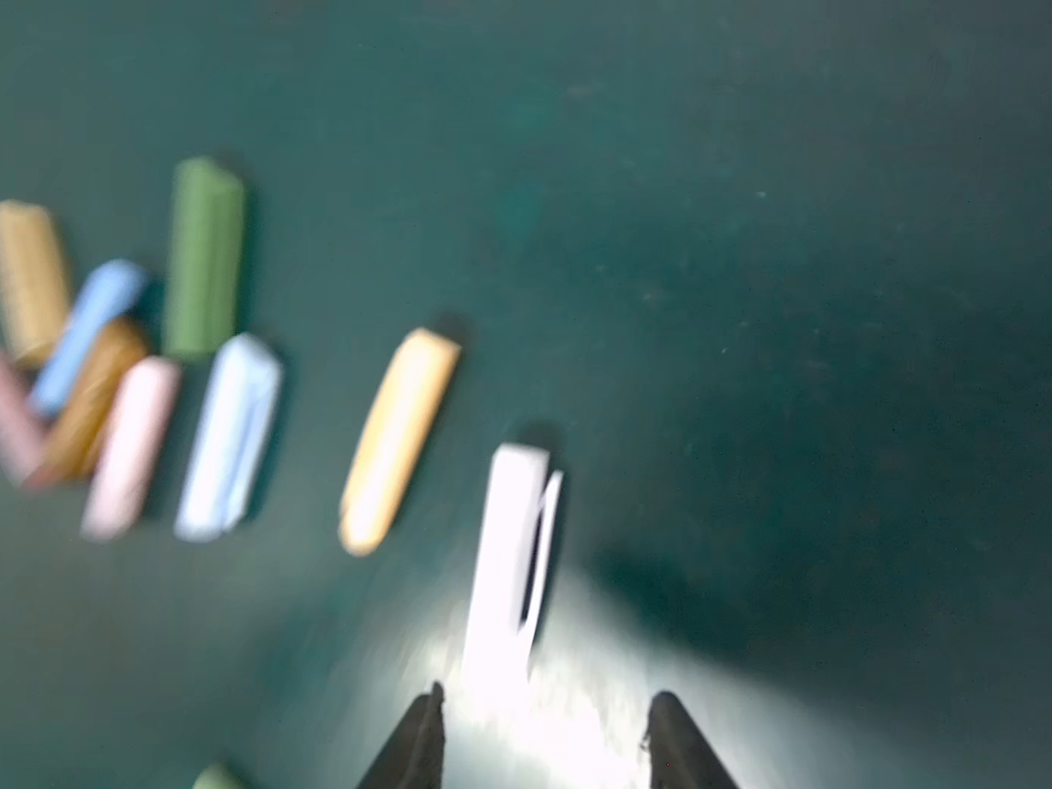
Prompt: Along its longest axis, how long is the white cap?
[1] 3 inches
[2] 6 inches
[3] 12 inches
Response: 1

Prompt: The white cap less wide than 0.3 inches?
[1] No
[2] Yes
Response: 1

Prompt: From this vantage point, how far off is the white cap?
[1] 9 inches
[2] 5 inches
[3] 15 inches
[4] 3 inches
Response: 2

